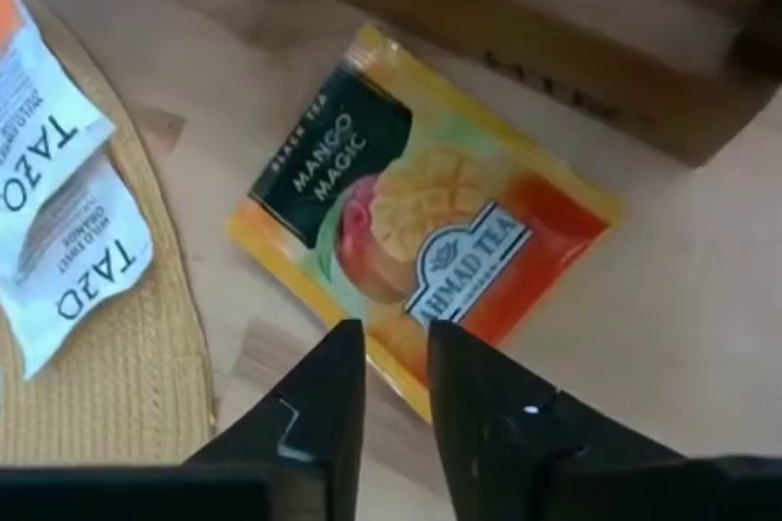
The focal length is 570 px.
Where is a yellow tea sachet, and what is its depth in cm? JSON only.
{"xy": [414, 216], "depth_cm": 13.7}
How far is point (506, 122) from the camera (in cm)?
13.3
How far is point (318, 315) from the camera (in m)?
0.149
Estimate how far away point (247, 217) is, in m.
0.156
